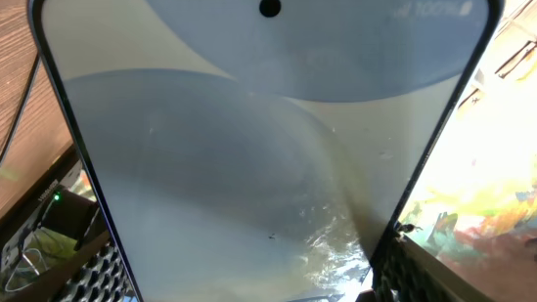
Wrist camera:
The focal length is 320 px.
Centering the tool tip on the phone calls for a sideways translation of 0.005 m right.
